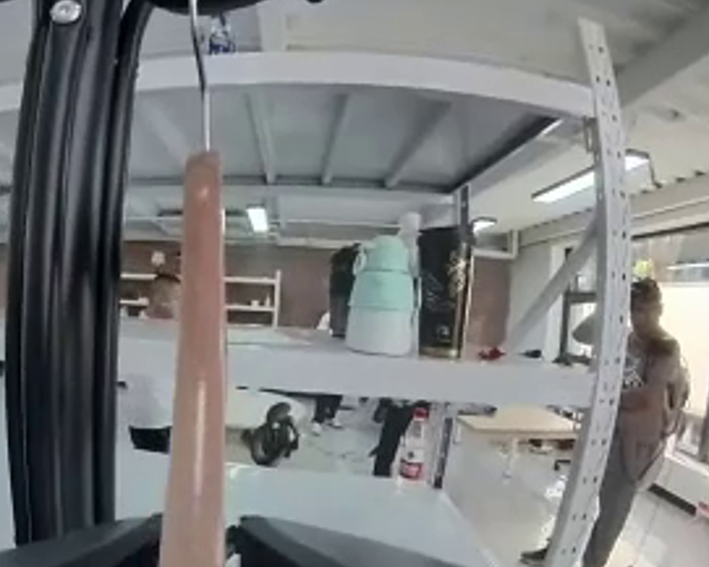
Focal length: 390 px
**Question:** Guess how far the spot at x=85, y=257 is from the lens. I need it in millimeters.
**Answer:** 131 mm

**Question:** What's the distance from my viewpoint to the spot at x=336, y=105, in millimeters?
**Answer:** 685 mm

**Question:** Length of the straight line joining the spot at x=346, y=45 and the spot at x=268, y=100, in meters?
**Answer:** 1.625 m

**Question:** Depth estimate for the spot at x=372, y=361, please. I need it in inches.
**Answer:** 19.2 in

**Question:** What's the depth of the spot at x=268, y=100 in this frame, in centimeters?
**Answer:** 64.6 cm

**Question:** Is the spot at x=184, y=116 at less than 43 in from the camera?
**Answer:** yes

